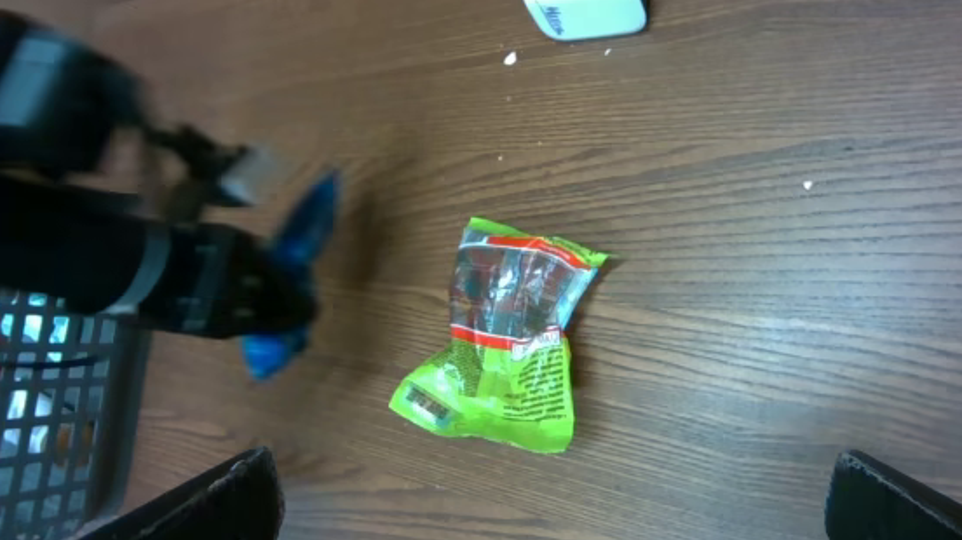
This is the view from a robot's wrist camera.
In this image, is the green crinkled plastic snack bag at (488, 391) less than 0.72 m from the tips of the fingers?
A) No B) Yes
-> B) Yes
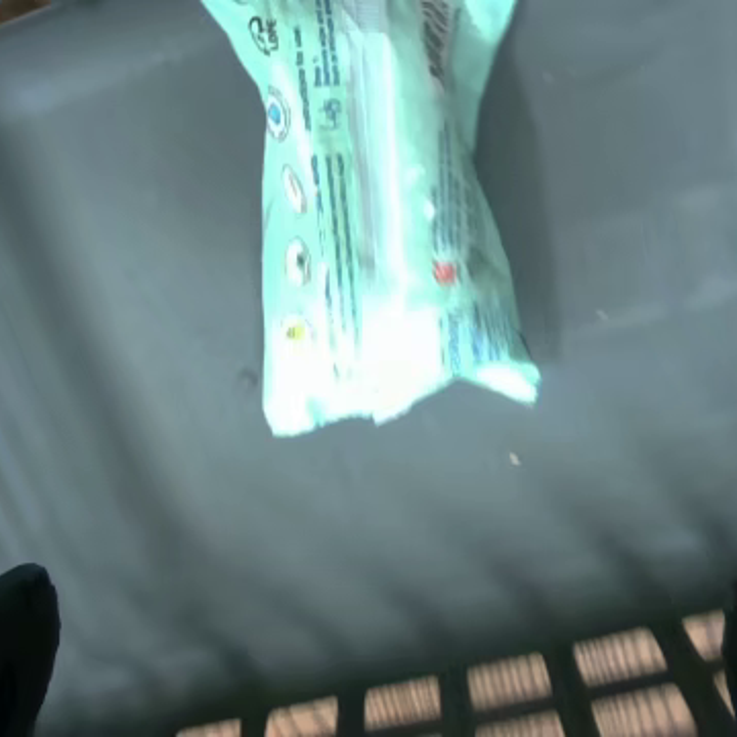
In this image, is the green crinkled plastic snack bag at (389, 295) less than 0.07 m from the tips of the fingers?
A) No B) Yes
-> A) No
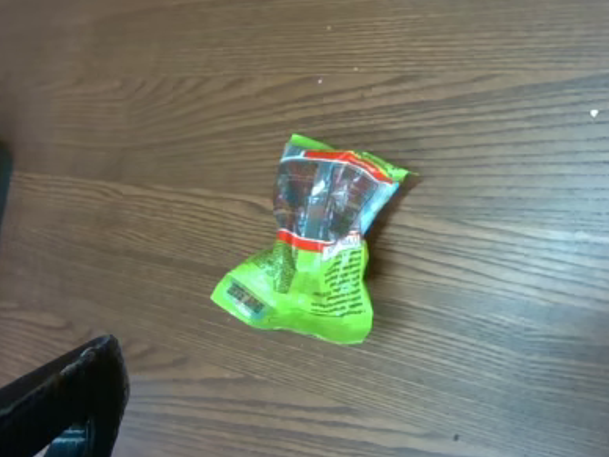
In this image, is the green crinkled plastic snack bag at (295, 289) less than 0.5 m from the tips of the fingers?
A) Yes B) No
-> A) Yes
